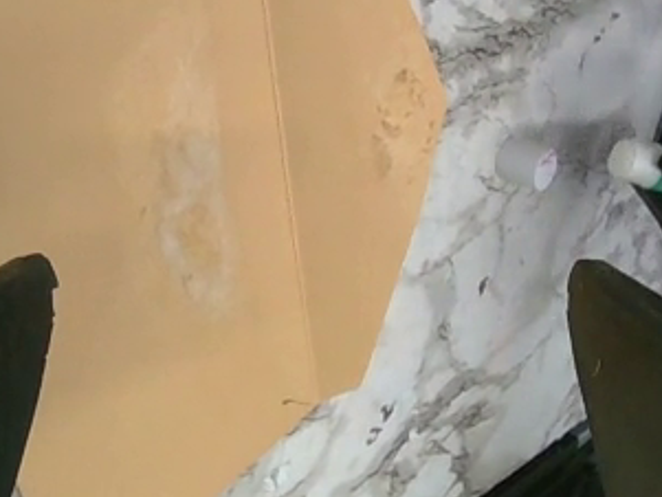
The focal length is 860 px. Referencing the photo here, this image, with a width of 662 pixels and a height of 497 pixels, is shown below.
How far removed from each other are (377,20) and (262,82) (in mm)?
50

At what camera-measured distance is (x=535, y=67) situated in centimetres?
38.5

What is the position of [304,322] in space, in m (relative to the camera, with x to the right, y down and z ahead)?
(-0.009, 0.025, 0.304)

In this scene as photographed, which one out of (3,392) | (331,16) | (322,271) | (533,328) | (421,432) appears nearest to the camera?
(3,392)

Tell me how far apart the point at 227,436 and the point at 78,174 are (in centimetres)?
11.7

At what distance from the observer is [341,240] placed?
30.3cm

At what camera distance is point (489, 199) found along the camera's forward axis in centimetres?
39.2

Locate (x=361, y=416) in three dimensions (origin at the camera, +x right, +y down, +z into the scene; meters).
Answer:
(0.013, 0.069, 0.367)

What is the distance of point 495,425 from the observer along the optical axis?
1.599ft

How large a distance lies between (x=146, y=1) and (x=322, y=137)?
0.09 metres

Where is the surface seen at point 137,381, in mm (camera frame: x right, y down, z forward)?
(-56, 38, 254)

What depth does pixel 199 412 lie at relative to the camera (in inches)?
11.01

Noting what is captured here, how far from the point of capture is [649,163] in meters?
0.36

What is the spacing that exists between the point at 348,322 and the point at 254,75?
4.29 inches

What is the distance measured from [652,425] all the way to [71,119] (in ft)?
0.50

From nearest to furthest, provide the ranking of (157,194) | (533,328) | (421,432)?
(157,194) < (421,432) < (533,328)

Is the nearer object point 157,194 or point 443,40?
point 157,194

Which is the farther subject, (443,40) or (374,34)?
(443,40)

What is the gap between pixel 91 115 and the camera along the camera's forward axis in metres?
0.21

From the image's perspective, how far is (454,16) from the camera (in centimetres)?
32.2

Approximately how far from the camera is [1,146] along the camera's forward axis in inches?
7.70

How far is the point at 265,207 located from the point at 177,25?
71mm

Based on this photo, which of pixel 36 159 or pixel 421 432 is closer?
pixel 36 159
